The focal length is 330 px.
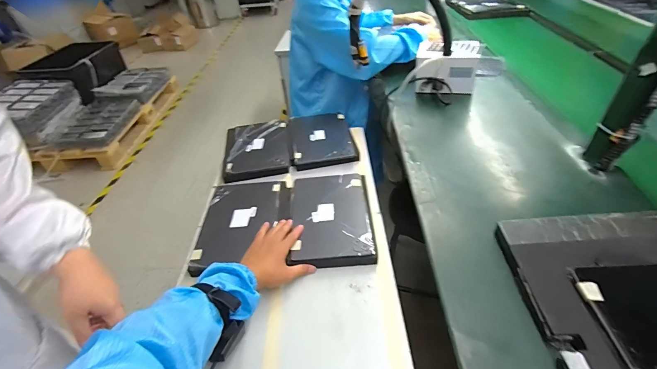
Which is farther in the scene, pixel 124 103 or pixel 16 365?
pixel 124 103

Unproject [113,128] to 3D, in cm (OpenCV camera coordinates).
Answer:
(-131.5, -34.2, 200.5)

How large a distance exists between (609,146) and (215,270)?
73.3cm

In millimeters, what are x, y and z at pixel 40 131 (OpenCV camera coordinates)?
(-1592, -296, 1814)

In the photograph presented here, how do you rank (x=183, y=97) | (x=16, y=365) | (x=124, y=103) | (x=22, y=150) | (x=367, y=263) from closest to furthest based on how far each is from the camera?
(x=16, y=365), (x=22, y=150), (x=367, y=263), (x=124, y=103), (x=183, y=97)

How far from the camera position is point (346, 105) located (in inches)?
47.93

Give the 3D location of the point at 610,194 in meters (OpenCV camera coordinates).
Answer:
(0.511, 0.018, 0.596)

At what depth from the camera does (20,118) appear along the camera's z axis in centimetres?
174.6

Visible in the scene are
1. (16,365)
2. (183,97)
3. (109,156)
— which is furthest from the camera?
(183,97)

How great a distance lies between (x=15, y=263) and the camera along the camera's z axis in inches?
16.97

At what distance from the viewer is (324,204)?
2.475 feet

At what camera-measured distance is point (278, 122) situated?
1.049m

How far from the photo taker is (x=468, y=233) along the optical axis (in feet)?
1.880

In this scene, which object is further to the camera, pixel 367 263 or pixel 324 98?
pixel 324 98

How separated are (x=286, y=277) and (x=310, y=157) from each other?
394mm

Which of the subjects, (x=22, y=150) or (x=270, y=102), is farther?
(x=270, y=102)

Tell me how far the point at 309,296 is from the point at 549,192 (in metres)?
0.528

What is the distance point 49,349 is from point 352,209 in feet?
1.803

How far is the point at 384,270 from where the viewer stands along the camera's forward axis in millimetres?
645

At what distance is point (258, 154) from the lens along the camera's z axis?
3.087 feet

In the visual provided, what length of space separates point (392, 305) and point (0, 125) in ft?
2.107

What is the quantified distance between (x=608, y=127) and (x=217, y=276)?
0.718 meters

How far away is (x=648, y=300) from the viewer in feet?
1.539
